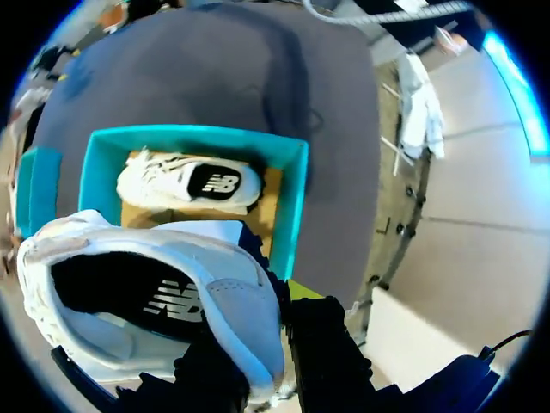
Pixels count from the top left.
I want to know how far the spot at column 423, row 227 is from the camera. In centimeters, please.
110.2 cm

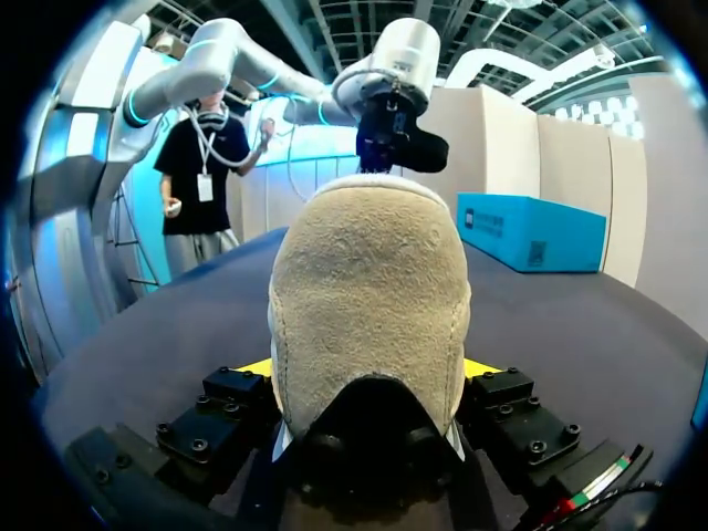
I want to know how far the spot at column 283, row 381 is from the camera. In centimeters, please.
7.3 cm

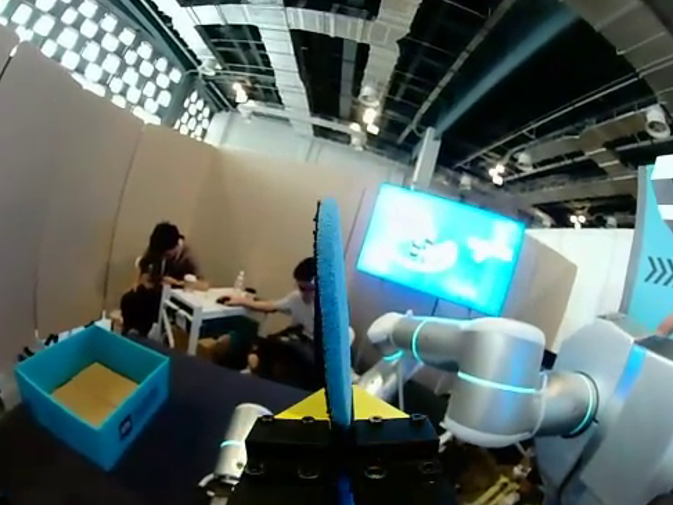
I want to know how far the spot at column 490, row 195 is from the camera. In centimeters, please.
675.8 cm

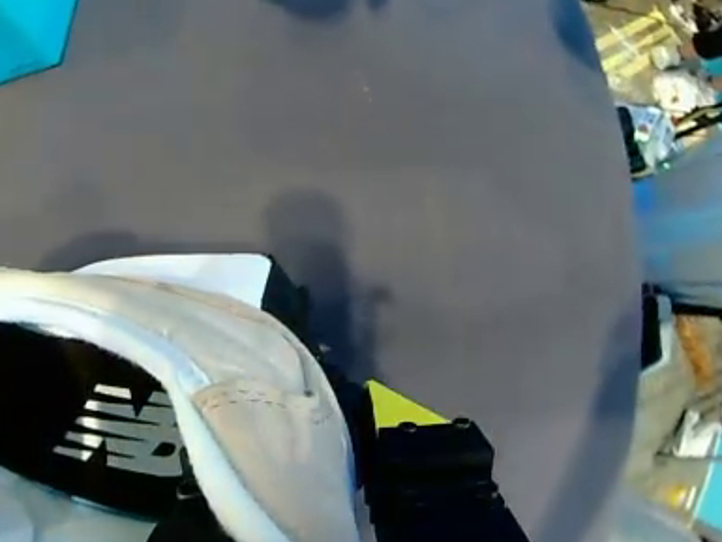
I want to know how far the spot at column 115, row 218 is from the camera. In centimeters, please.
30.8 cm

